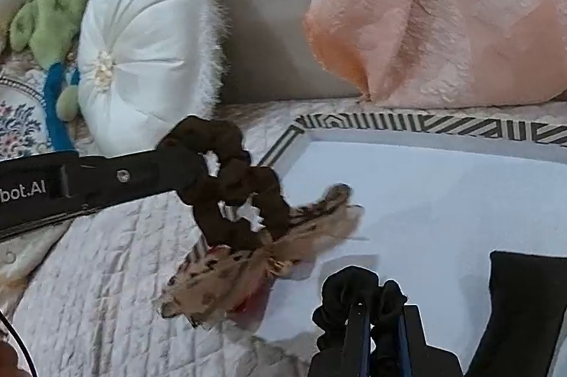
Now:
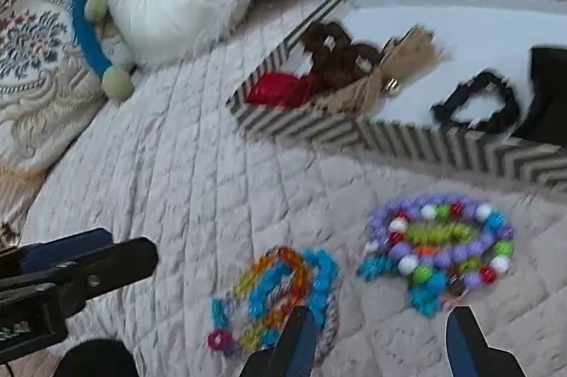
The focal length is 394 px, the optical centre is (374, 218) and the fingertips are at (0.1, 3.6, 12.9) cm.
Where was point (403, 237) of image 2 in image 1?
out of view
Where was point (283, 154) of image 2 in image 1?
[228, 348]
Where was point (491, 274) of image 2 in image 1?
out of view
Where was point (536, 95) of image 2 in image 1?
[493, 313]
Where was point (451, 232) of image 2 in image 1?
out of view
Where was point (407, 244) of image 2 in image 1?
out of view
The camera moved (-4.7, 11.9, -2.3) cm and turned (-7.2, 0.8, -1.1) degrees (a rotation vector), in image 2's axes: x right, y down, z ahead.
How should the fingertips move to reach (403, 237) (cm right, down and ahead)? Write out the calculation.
Match in image 1: out of view, so can't triangulate
Depth ≈ 21.6 cm
Right of the camera = (x − centre x) × depth / focal length = (403 − 374) × 21.6 / 394 = 1.6 cm
Down from the camera = (y − centre y) × depth / focal length = (237 − 218) × 21.6 / 394 = 1.0 cm
From the fingertips = (right, down, depth) − fingertips = (1.6, 1.0, 21.6) − (0.1, 3.6, 12.9) = (1.5, -2.6, 8.7) cm
Would the fingertips close on that exact spot? no
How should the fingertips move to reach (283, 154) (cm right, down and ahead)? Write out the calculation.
Match in image 1: (228, 348)
Lens distortion: too large to triangulate
Depth ≈ 32.2 cm
Right of the camera ≈ -7.6 cm
Down from the camera ≈ -5.4 cm
From the fingertips = (right, down, depth) − fingertips = (-7.6, -5.4, 32.2) − (0.1, 3.6, 12.9) = (-7.7, -9.0, 19.3) cm
Would the fingertips close on that exact spot? no
